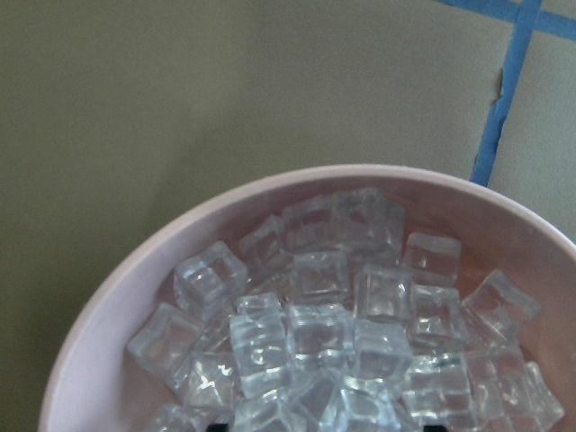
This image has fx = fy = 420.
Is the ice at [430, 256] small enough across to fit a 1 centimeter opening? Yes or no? no
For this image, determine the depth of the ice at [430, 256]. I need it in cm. 17.8 centimeters
